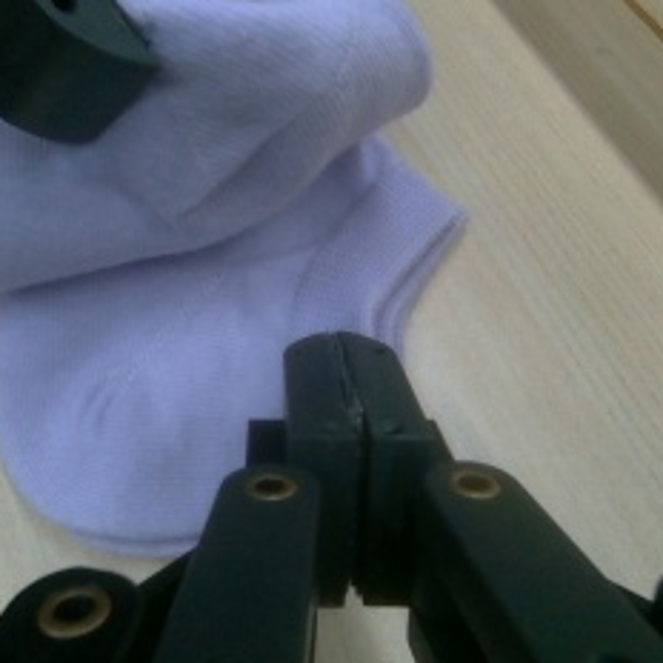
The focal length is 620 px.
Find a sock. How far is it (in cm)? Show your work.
Position in the image: (135, 347)
Endpoints: (5, 459), (421, 284)
Size in pixels = sqrt((421 - 5)^2 + (459 - 284)^2) = 451 px
True size: about 9.0 cm
Depth = focal length * true size / size in pixels = 620 * 9.0 / 451 = 12.4 cm
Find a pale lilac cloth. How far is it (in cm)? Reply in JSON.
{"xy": [144, 298], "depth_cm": 12.8}
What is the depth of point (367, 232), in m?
0.13
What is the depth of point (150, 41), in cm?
7.6
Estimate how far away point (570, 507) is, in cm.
11.3
